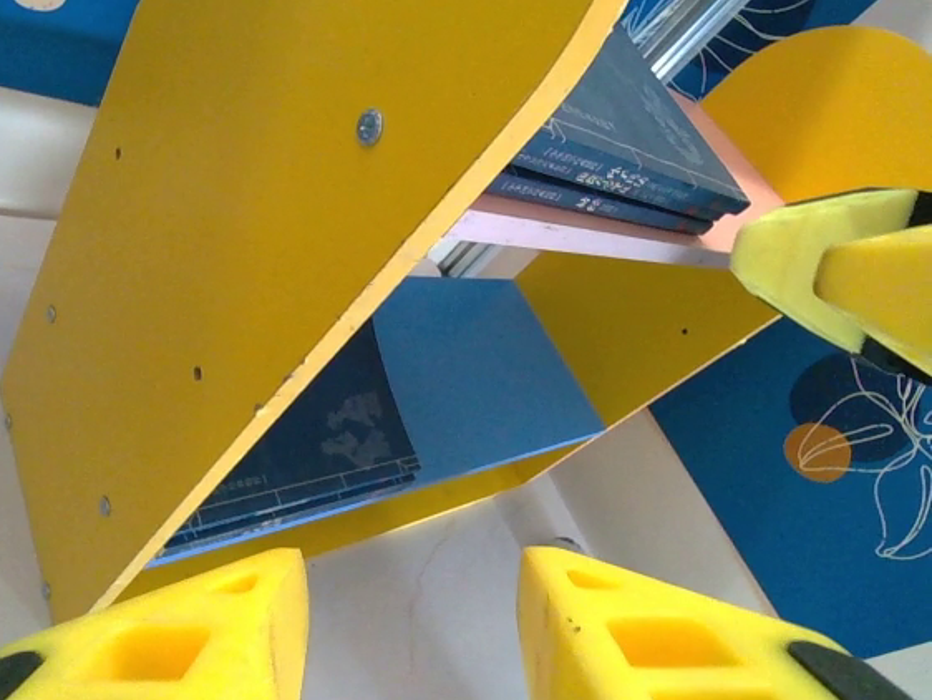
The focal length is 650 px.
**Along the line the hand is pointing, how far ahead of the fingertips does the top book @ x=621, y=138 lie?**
156 millimetres

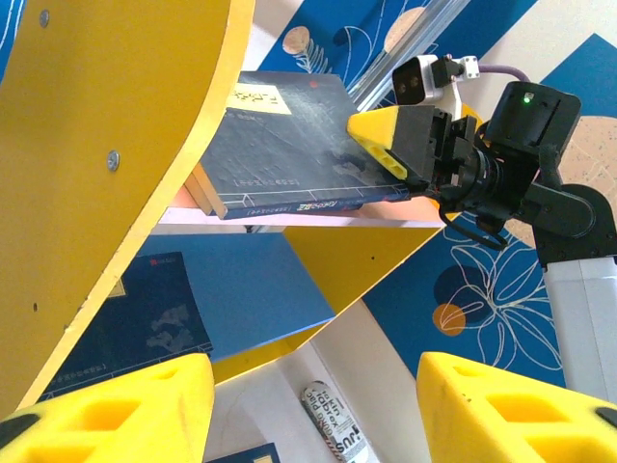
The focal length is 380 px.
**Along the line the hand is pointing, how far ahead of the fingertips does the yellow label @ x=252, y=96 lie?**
213 millimetres

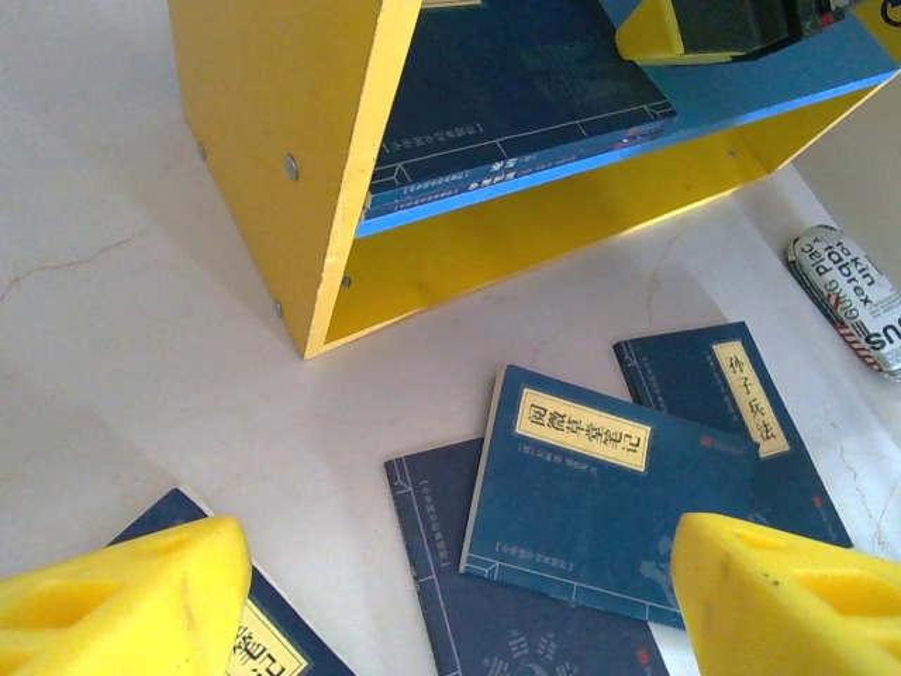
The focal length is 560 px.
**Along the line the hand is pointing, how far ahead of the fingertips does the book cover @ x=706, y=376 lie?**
300 millimetres

